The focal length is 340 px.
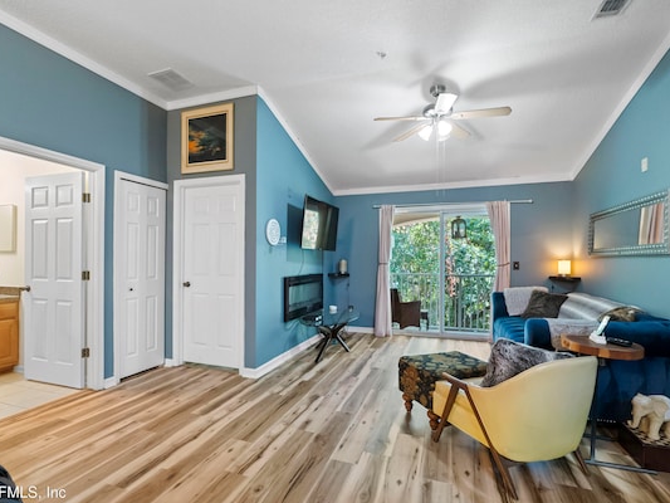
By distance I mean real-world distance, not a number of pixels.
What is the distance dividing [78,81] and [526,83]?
14.1 feet

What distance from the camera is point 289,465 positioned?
2122 millimetres

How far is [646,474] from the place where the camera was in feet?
6.86

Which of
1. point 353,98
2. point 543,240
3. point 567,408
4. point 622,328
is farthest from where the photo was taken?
point 543,240

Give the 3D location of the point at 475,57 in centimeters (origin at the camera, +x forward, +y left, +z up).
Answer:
(312, -128, 178)

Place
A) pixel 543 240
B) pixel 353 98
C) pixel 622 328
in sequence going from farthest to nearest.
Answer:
1. pixel 543 240
2. pixel 353 98
3. pixel 622 328

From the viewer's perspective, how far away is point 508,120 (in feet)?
13.3

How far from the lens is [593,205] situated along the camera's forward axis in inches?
174

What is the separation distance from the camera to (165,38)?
2.85 metres

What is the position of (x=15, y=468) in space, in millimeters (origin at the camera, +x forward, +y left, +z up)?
(2038, 1933, -1311)

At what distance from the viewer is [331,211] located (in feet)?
17.2

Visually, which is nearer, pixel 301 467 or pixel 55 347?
pixel 301 467

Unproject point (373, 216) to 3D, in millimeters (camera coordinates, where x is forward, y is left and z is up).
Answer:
(6027, -684, 615)

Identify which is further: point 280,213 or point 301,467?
point 280,213

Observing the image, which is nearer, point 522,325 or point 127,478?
point 127,478

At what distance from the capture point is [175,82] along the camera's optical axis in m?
3.51

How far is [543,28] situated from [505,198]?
9.94 ft

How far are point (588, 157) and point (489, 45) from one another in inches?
105

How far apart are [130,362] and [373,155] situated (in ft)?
13.1

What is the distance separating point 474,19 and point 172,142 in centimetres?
330

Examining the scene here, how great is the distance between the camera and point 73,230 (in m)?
3.23

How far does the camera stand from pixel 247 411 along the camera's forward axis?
2845mm

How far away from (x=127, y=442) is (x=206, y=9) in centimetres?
320
